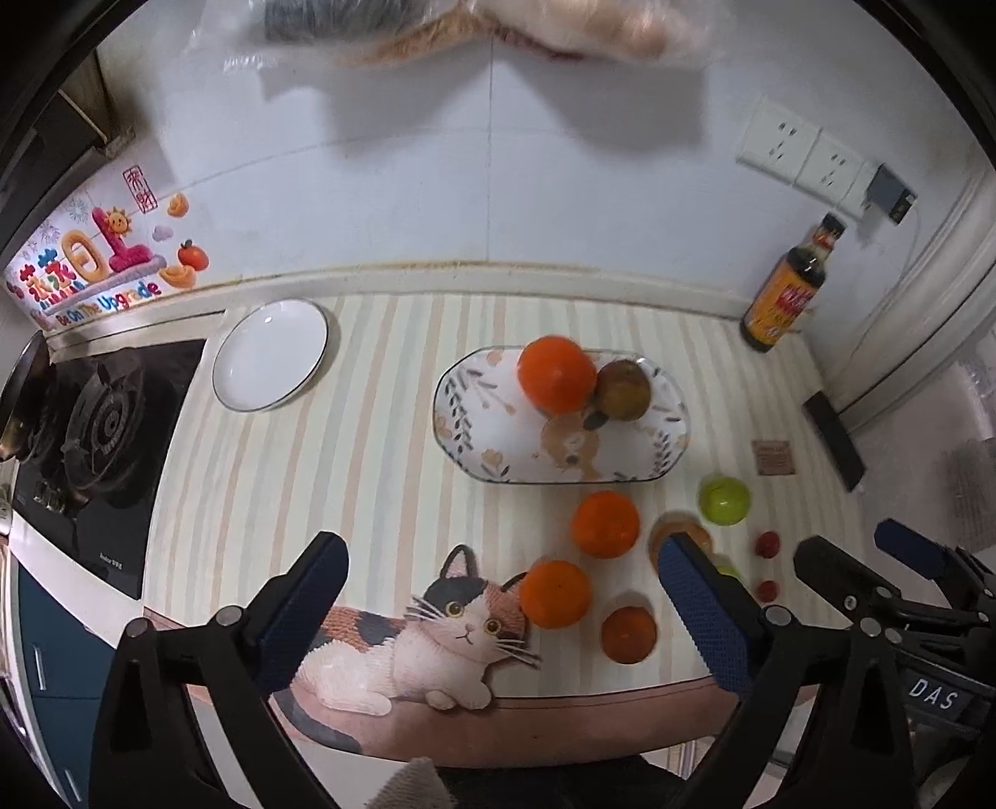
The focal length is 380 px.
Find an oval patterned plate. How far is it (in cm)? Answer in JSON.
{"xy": [474, 430], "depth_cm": 39.8}
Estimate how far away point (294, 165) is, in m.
0.30
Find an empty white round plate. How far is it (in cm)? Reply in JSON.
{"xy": [271, 355], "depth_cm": 43.4}
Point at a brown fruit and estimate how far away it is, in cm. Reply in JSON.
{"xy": [624, 389], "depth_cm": 36.7}
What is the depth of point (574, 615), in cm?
28.9
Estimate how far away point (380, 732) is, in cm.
26.4
